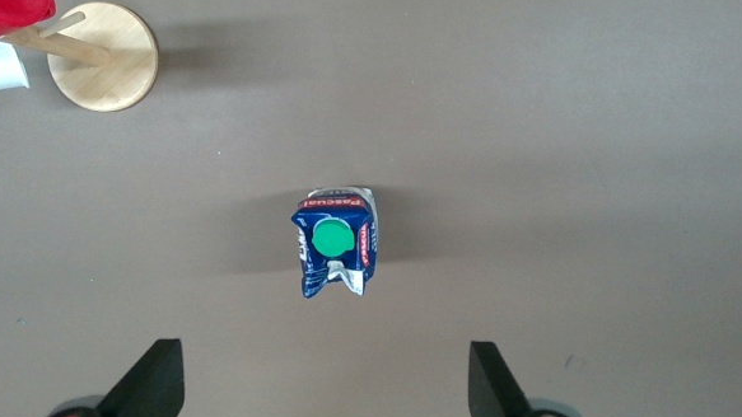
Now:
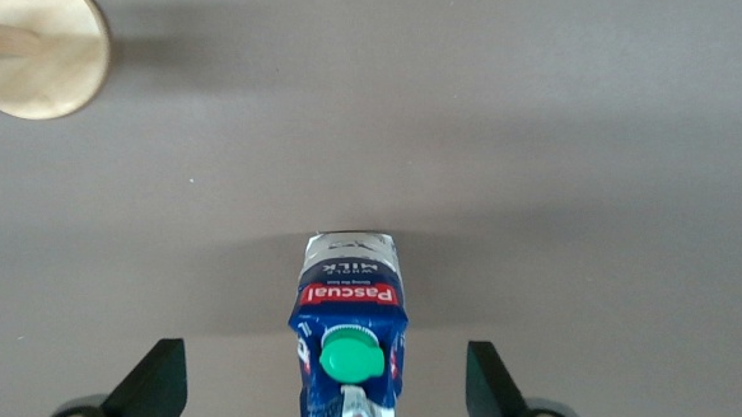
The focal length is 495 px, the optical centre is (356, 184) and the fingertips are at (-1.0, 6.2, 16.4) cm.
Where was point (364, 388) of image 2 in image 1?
[343, 261]
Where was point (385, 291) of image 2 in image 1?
[355, 200]
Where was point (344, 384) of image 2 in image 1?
[329, 259]
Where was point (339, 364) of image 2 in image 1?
[324, 242]
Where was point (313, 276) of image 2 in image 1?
[308, 199]
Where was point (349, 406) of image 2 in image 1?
[332, 271]
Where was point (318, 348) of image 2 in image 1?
[311, 234]
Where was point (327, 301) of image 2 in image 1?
[317, 206]
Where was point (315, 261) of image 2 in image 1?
[310, 197]
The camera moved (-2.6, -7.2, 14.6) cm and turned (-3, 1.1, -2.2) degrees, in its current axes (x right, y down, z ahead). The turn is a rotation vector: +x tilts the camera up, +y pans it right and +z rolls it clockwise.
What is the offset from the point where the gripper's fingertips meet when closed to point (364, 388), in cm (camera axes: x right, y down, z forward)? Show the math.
Same point in image 1: (343, 261)
Lens distortion: small
Corrected for the turn = (343, 261) rotated by (3, -1.1, 2.2) degrees = (331, 234)
Shift in y = 234 - 388 = -154 px
Pixels from centre = 234 - 184 = 50 px
Depth = (focal length · move down - pixels from centre · move ahead) / shift = (495 · (-7.2) - 50 · 14.6) / (-154) = (-3564 - 730) / (-154) = -4294 / (-154) = 27.9 cm
Right of the camera = (x - centre x) · depth / focal length = (364 - 356) · 27.9 / 495 = 0.5 cm
Down from the camera = (y - centre y) · depth / focal length = (388 - 184) · 27.9 / 495 = 11.5 cm
Offset = (right, down, depth) - fingertips = (0.5, 11.5, 27.9) - (-1.0, 6.2, 16.4) = (1.5, 5.3, 11.5) cm
If I closed now, would that point be between the fingertips? no
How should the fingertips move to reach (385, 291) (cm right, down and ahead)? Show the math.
Same point in image 1: (355, 200)
Lens distortion: small
Corrected for the turn = (355, 200) rotated by (3, -1.1, 2.2) degrees = (345, 174)
Shift in y = 174 - 291 = -117 px
Pixels from centre = 174 - 184 = -10 px
Depth = (focal length · move down - pixels from centre · move ahead) / shift = (495 · (-7.2) - (-10) · 14.6) / (-117) = (-3564 - (-146)) / (-117) = -3418 / (-117) = 29.2 cm
Right of the camera = (x - centre x) · depth / focal length = (385 - 356) · 29.2 / 495 = 1.7 cm
Down from the camera = (y - centre y) · depth / focal length = (291 - 184) · 29.2 / 495 = 6.3 cm
Offset = (right, down, depth) - fingertips = (1.7, 6.3, 29.2) - (-1.0, 6.2, 16.4) = (2.7, 0.1, 12.8) cm
If I closed now, would that point be between the fingertips? no
